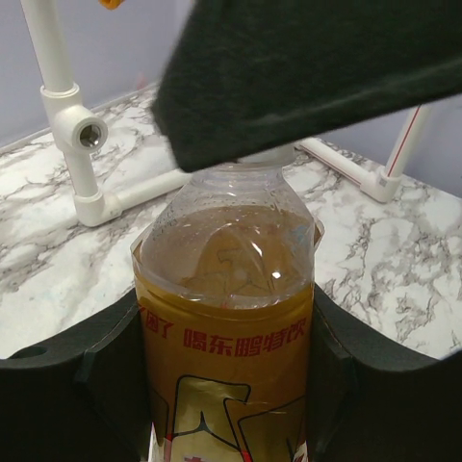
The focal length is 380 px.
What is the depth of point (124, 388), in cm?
9.4
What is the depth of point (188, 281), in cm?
9.3
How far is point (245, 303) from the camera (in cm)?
8.9
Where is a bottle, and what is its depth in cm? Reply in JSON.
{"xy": [223, 260], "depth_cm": 9.3}
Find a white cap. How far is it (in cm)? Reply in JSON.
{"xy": [284, 158], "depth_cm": 9.9}
